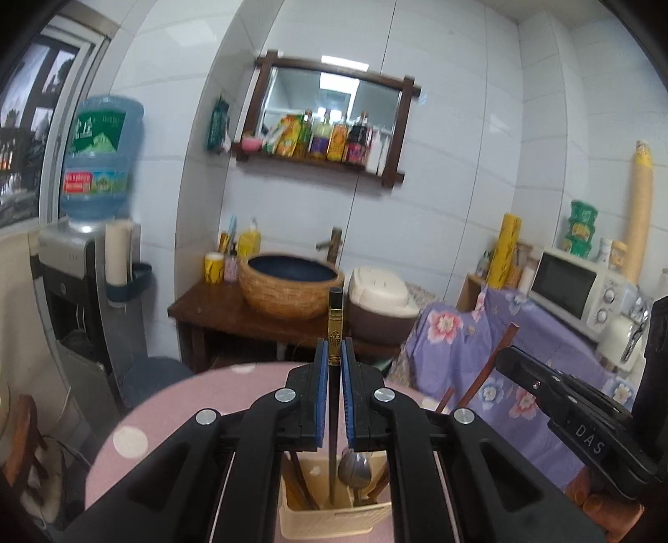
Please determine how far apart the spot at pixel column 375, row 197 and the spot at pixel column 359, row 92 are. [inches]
Going straight from the spot at pixel column 375, row 197 to the spot at pixel column 359, row 92 covers 20.9 inches.

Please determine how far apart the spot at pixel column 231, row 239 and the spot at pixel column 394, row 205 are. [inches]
Going straight from the spot at pixel column 231, row 239 to the spot at pixel column 394, row 205 covers 30.2 inches.

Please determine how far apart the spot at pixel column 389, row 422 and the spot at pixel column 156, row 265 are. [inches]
Going straight from the spot at pixel column 389, row 422 to the spot at pixel column 156, row 265 covers 36.8 inches.

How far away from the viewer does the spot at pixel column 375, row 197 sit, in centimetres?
The camera sees the spot at pixel column 375, row 197 at a depth of 112.6 centimetres.

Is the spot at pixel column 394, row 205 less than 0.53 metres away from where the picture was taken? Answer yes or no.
no

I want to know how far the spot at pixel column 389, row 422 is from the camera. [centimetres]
From where the picture was taken, the spot at pixel column 389, row 422 is about 6.9 centimetres away.

